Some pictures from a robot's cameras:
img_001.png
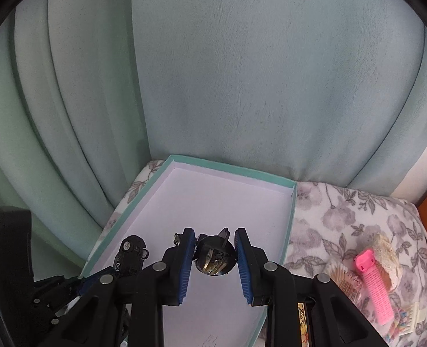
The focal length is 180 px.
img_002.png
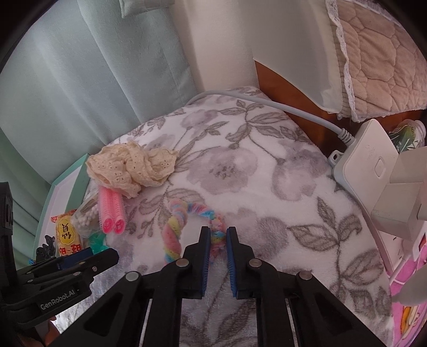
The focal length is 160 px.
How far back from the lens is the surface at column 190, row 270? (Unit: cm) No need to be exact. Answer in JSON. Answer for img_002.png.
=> {"answer_cm": 7}
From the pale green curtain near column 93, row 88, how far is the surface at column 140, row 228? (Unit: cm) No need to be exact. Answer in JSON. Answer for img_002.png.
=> {"answer_cm": 26}
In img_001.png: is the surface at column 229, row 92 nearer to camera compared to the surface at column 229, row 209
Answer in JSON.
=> {"answer": true}
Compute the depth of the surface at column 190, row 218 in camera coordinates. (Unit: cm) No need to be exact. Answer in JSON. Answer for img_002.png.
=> {"answer_cm": 15}
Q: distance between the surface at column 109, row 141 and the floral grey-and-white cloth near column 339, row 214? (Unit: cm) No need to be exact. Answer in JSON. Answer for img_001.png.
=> {"answer_cm": 38}
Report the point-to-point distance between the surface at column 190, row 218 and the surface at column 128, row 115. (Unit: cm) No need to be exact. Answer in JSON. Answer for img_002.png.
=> {"answer_cm": 25}
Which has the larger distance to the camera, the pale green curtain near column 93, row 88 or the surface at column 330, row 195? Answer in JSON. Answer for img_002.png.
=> {"answer": "pale green curtain near column 93, row 88"}
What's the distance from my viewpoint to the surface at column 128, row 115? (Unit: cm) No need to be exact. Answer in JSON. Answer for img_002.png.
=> {"answer_cm": 27}
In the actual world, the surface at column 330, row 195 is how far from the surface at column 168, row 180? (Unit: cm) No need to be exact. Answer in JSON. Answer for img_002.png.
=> {"answer_cm": 17}
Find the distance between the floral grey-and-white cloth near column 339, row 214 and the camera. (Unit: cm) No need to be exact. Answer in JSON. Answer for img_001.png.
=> {"answer_cm": 23}
